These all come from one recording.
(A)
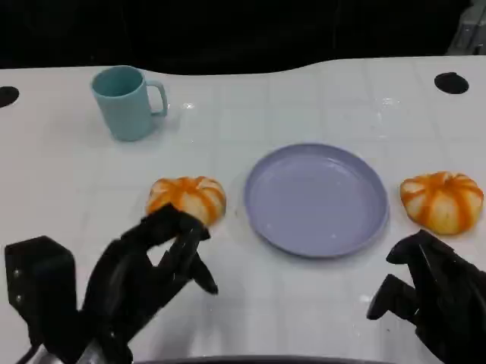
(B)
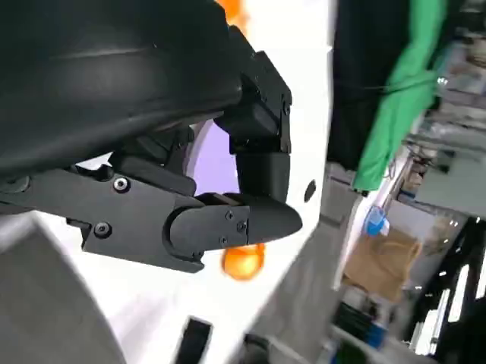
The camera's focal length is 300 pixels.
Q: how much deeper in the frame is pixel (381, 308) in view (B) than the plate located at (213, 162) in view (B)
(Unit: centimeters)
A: 406.9 cm
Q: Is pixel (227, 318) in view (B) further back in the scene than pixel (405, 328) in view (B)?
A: No
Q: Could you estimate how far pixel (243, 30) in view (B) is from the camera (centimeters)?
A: 32.4 cm
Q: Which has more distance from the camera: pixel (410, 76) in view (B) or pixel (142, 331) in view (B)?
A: Pixel (410, 76) in view (B)
